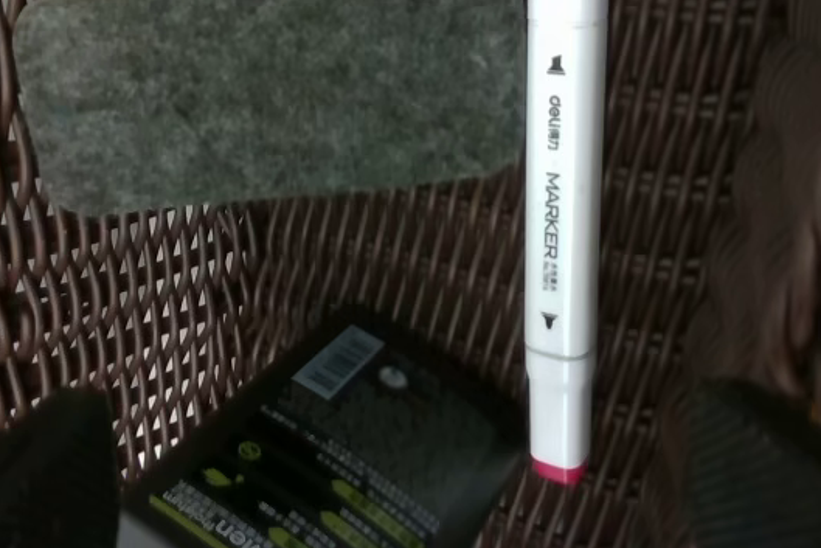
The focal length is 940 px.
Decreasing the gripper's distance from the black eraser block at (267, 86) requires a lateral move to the left.
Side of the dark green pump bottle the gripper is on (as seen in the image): right
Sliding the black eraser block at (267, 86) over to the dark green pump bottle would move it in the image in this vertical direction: down.
